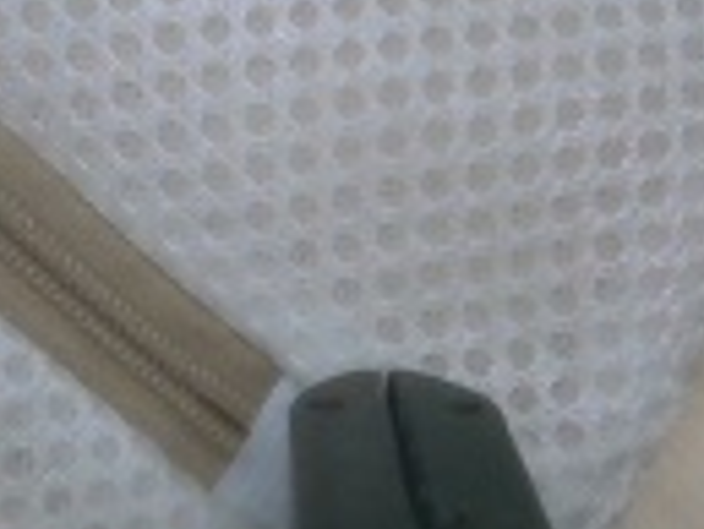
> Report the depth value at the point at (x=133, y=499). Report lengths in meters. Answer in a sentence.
Seen from the camera, the point at (x=133, y=499) lies at a depth of 0.09 m.
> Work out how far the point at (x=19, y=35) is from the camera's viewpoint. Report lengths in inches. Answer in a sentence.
The z-distance from the camera to the point at (x=19, y=35) is 5 in.
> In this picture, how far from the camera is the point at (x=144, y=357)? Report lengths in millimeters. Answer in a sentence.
Seen from the camera, the point at (x=144, y=357) lies at a depth of 98 mm.
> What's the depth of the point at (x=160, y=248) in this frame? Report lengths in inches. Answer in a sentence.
From the lens, the point at (x=160, y=248) is about 4 in away.
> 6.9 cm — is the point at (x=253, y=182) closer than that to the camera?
No
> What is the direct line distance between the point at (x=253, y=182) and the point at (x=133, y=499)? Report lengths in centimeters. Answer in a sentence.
The actual distance between the point at (x=253, y=182) and the point at (x=133, y=499) is close to 3 cm.
